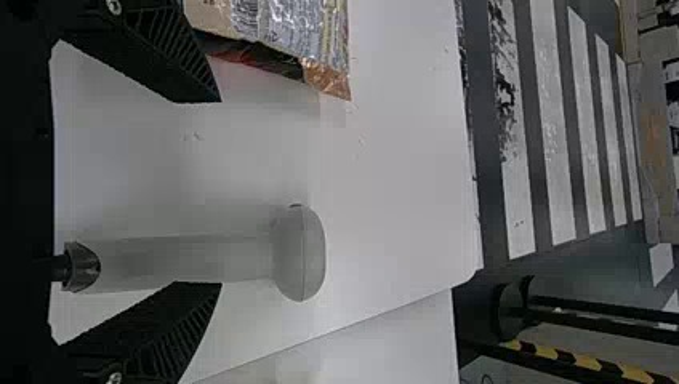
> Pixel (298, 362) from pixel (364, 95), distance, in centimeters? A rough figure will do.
roughly 28 centimeters
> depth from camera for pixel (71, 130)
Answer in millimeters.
Looks like 209 millimeters.
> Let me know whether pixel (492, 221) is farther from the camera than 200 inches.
nope
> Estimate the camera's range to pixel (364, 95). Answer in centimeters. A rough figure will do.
Roughly 37 centimeters.
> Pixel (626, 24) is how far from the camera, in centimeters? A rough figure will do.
I'd say 488 centimeters.
